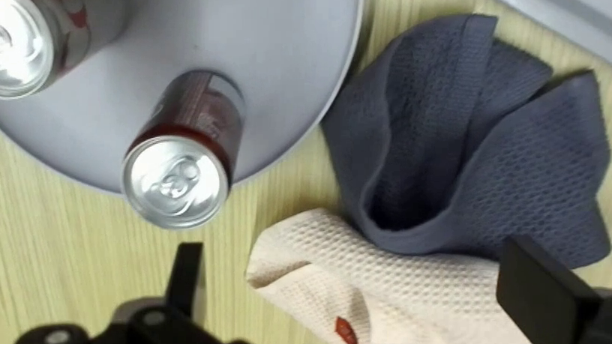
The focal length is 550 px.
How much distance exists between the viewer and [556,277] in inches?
5.36

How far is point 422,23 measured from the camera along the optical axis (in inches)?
12.40

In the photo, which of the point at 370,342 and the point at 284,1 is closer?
the point at 284,1

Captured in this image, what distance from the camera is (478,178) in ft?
1.15

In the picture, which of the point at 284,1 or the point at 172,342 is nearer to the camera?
the point at 172,342

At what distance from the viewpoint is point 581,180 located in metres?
0.35

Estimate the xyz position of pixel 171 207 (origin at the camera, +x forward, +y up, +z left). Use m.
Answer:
(0.271, -0.018, 0.068)

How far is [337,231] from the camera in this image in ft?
1.18

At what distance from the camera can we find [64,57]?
251mm

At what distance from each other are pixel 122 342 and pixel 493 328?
0.29 metres

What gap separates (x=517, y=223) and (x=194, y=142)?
0.22 m

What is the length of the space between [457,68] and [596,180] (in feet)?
0.36

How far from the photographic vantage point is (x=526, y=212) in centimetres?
35.6

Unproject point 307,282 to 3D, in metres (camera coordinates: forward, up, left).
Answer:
(0.405, -0.082, 0.000)

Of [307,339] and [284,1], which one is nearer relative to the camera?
[284,1]

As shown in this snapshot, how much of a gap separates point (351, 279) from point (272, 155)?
0.10 meters

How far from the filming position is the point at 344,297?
394 mm
